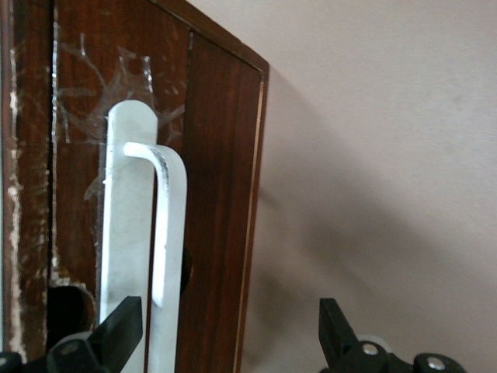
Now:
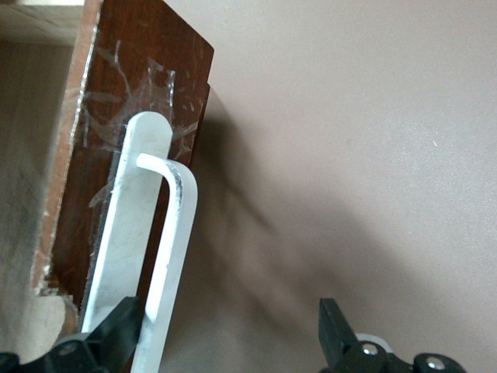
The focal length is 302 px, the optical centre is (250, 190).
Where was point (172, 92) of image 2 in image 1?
moved
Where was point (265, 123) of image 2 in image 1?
[347, 96]
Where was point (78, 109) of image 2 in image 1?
moved
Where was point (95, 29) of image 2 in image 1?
moved
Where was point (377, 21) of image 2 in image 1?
out of view
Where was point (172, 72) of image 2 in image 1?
moved
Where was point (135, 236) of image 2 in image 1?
moved
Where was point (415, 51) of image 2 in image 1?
out of view
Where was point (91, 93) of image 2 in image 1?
moved
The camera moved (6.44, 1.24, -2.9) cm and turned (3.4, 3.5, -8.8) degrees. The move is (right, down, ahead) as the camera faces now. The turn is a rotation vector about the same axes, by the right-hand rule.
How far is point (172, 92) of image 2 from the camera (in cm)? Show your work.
Same point in image 1: it moved, so can't triangulate
Estimated depth: about 18.2 cm
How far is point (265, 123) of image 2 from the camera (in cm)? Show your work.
Same point in image 1: (347, 96)
Lens distortion: small
Without the rotation = (347, 96) rotated by (-3.4, -3.5, 8.8) degrees = (337, 131)
Shift in x = 337 - 265 = 72 px
Pixels from centre = 337 - 250 = 87 px
Depth = (focal length * move right - pixels from centre * move ahead) / shift = (302 * 6.44 - 87 * (-2.9)) / 72 = (1944.88 - (-252.3)) / 72 = 2197.18 / 72 = 30.5 cm
